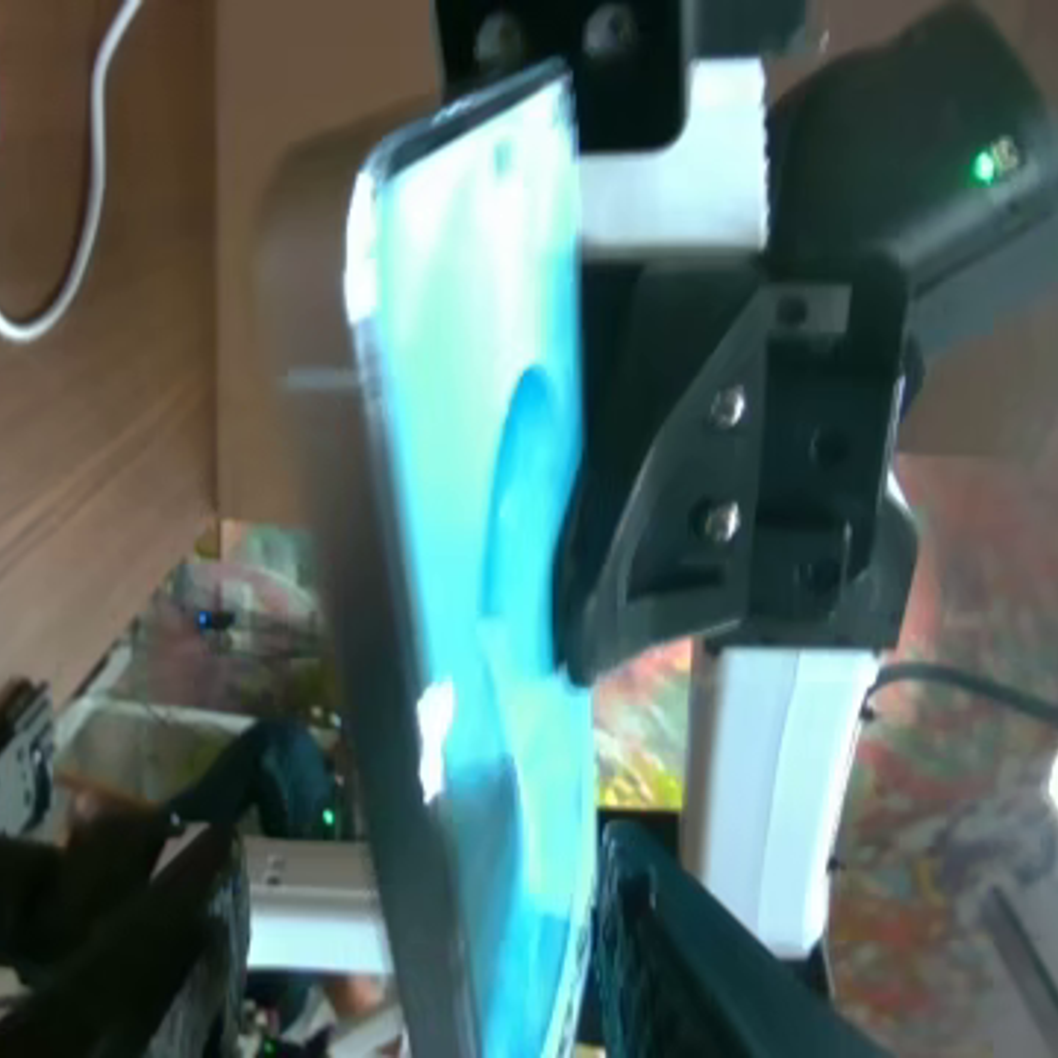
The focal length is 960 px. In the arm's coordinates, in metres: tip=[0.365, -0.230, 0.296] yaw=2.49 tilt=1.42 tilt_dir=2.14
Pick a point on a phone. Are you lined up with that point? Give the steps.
Phone: pixel (418, 236)
Where the gripper would land if lowered straight down: (421, 868)
Gap right in the picture ~ 0.024 m
Gap up in the picture ~ 0.056 m
Picture right, in the arm's axes = (cos(yaw), sin(yaw)) = (cos(2.49), sin(2.49)) = (-0.795, 0.606)
Picture up, in the arm's axes = (-sin(yaw), cos(yaw)) = (-0.606, -0.795)
Move = gap right * picture right + gap up * picture up = 0.024 * (-0.795, 0.606) + 0.056 * (-0.606, -0.795) = (-0.053, -0.030) m
Goal = tip + move = (0.365, -0.230) + (-0.053, -0.030) = (0.312, -0.260) m
Distance to move = sqrt((-0.053)**2 + (-0.030)**2) = 0.061 m
Lined up (within 0.02 m)? 0.061 >= 0.02, so no
